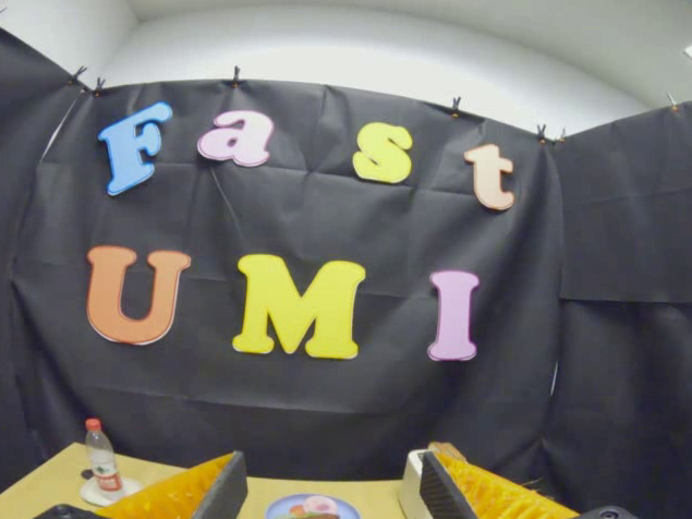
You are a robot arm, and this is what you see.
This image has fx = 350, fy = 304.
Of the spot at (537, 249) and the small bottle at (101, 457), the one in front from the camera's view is the small bottle at (101, 457).
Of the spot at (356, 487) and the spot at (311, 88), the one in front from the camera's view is the spot at (356, 487).
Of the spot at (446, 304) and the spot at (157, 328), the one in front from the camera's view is the spot at (157, 328).
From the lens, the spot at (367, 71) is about 41.1 inches away.
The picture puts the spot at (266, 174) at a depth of 36.6 inches.
